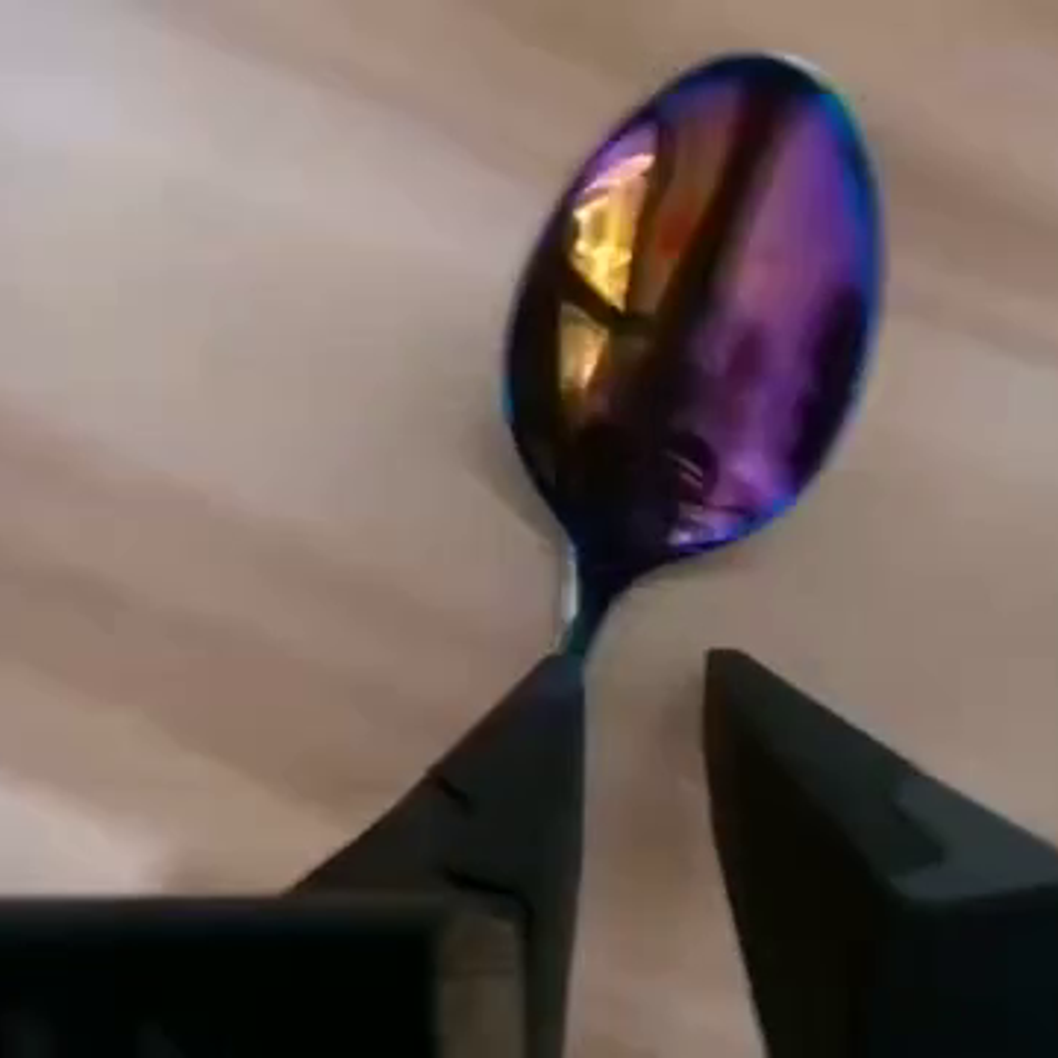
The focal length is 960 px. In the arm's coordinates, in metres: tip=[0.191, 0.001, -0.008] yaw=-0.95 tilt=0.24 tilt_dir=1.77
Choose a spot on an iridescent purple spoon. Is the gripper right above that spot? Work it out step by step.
Iridescent purple spoon: at (700, 307)
Going straight down, the gripper lands at: (656, 667)
Offset right in the picture ≈ 0.004 m
Offset up in the picture ≈ 0.043 m
Picture right, in the arm's axes = (cos(yaw), sin(yaw)) = (cos(-0.95), sin(-0.95)) = (0.582, -0.813)
Picture up, in the arm's axes = (-sin(yaw), cos(yaw)) = (0.813, 0.582)
Move = offset right × picture right + offset up × picture up = 0.004 × (0.582, -0.813) + 0.043 × (0.813, 0.582) = (0.037, 0.022) m
Goal = tip + move = (0.191, 0.001) + (0.037, 0.022) = (0.228, 0.023) m
Distance to move = √(0.037² + 0.022²) = 0.043 m
Lined up (within 0.02 m)? 0.043 ≥ 0.02, so no
